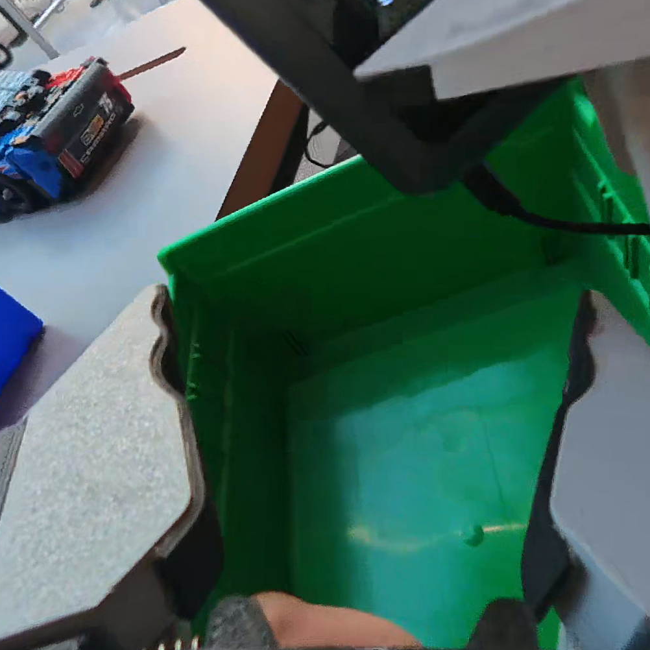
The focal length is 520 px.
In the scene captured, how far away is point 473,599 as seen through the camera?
8.19 inches

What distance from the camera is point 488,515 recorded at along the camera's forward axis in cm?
22.3

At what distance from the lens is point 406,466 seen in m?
0.255

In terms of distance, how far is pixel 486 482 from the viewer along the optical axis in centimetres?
23.1

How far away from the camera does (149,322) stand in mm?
115

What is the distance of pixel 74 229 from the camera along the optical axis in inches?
16.25

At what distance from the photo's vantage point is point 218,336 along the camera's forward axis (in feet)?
0.939

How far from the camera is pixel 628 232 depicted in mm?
147

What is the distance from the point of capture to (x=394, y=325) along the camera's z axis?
30.6cm
